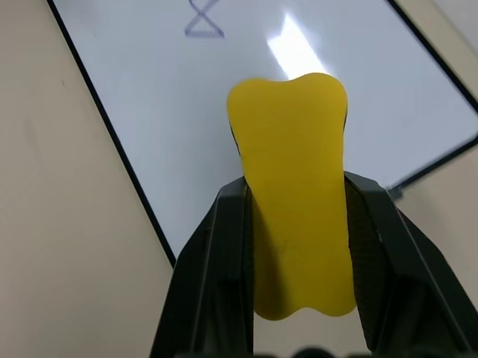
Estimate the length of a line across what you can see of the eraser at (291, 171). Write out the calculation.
Actual size ≈ 6.3 cm
Edge pixels: (285, 81), (301, 308)
Size in pixels = √((301 - 285)² + (308 - 81)²) = 228 px
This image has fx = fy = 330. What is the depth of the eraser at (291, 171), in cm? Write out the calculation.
Distance from the camera = focal length × actual size / size in pixels = 330 × 6.3 / 228 = 9.1 cm
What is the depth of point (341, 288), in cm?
8.7
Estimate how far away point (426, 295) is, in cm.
6.0
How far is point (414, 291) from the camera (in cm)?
6.2
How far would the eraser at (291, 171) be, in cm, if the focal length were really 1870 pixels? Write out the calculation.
Distance from the camera = focal length × actual size / size in pixels = 1870 × 6.3 / 228 = 51.7 cm
